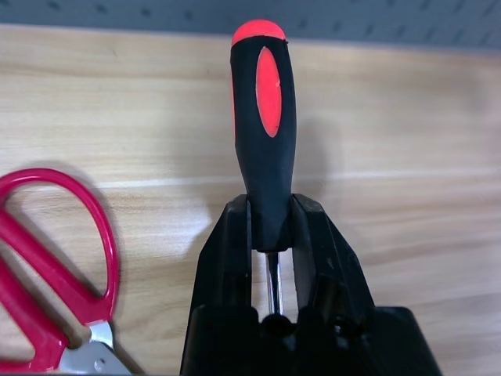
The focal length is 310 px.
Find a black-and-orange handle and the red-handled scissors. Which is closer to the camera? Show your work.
Black-and-orange handle: pixel (263, 133), depth: about 11.7 cm
Red-handled scissors: pixel (48, 269), depth: about 14.6 cm
Compare the depths: 11.7 < 14.6
Closer: black-and-orange handle
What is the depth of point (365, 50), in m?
0.222
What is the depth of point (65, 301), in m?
0.145
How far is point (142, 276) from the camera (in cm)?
15.7
